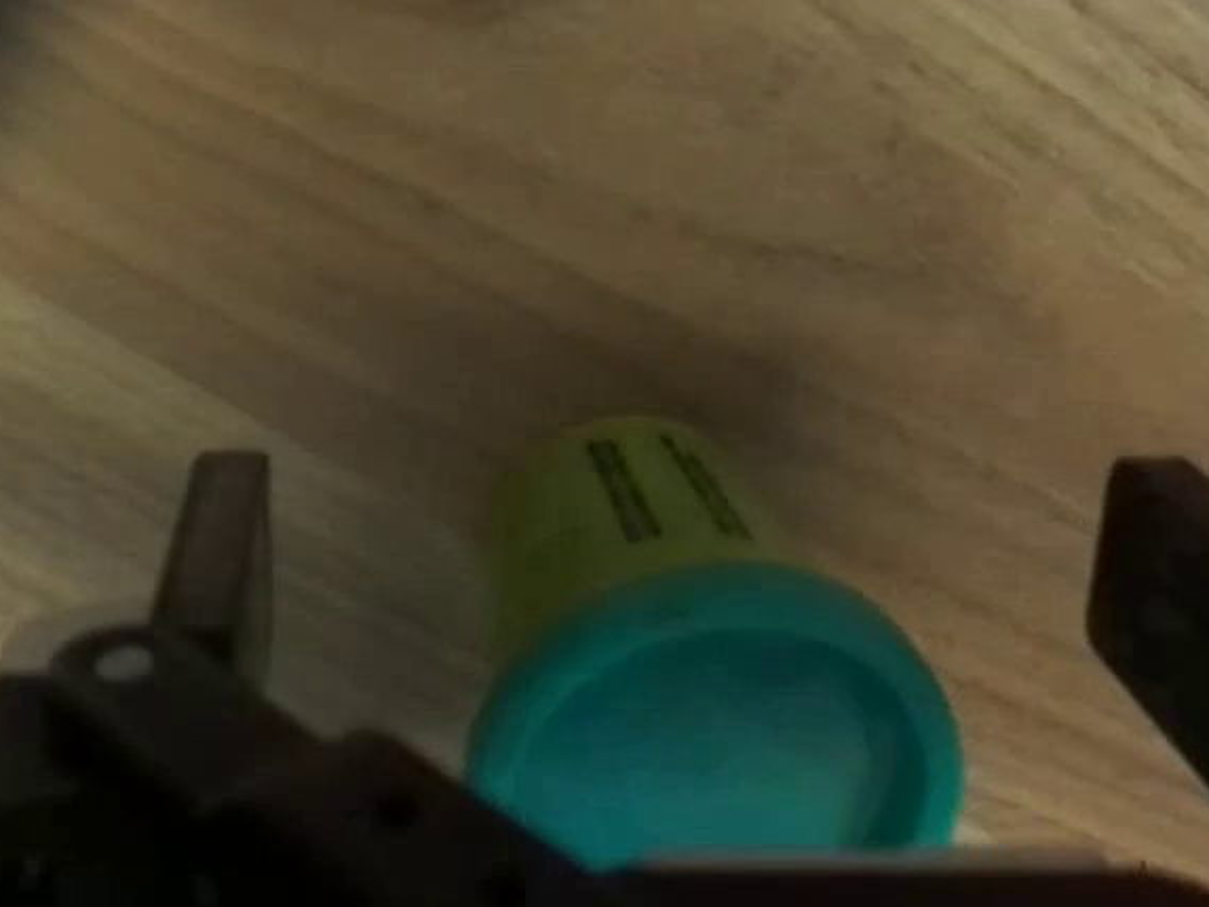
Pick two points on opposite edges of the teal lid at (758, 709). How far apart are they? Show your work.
True size ≈ 4.8 cm
Edge pixels: (474, 728), (944, 698)
Size in pixels = √((944 - 474)² + (728 - 698)²) = 471 px
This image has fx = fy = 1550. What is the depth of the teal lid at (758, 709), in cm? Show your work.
Depth = focal length × true size / size in pixels = 1550 × 4.8 / 471 = 15.8 cm
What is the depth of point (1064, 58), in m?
0.185
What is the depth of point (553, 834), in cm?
15.8
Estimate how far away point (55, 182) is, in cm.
18.6
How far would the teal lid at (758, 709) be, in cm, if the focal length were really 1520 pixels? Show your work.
Depth = focal length × true size / size in pixels = 1520 × 4.8 / 471 = 15.5 cm
